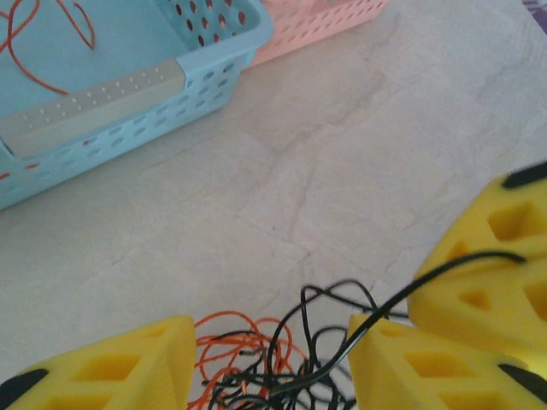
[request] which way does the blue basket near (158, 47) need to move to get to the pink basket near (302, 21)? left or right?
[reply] right
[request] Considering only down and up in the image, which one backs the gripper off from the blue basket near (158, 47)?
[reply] down
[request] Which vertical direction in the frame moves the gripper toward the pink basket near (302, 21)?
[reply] up
